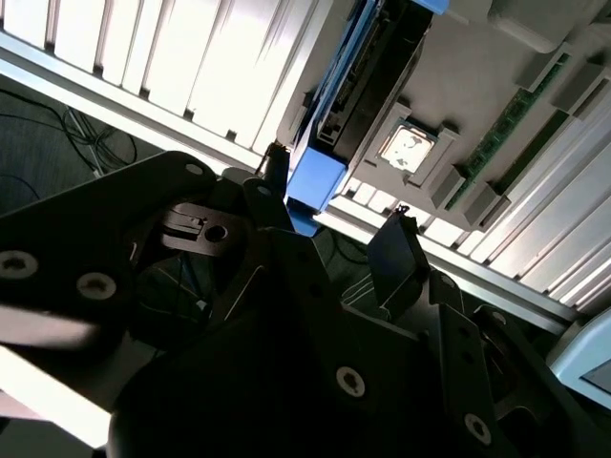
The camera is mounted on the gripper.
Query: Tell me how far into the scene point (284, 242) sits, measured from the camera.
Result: 92 millimeters from the camera.
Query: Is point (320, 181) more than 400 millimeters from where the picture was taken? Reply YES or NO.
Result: NO.
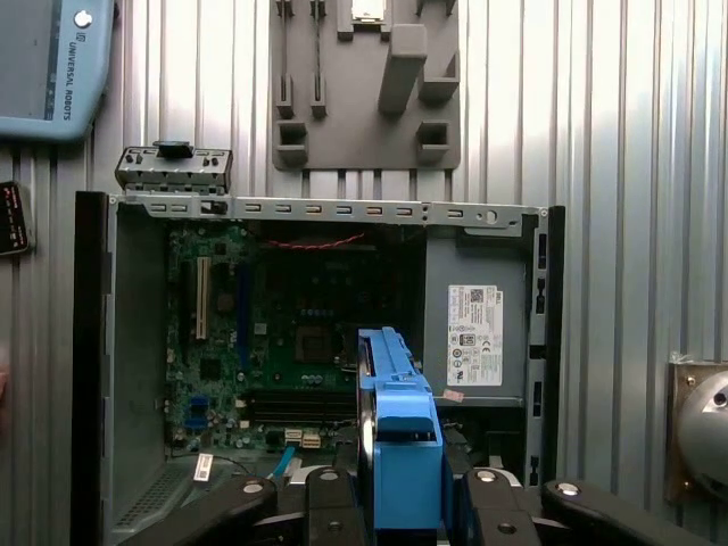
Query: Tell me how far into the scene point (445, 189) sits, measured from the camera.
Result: 504 millimeters from the camera.
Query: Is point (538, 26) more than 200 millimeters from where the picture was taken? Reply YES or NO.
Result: YES.
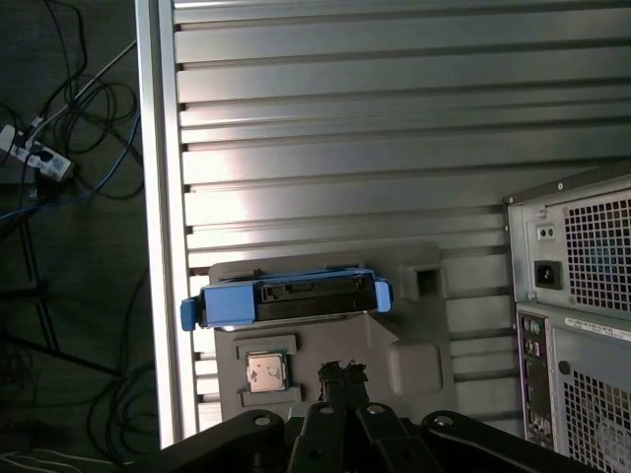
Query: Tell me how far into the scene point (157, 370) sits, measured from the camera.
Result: 363 millimeters from the camera.
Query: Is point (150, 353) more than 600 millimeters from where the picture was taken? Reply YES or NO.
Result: YES.
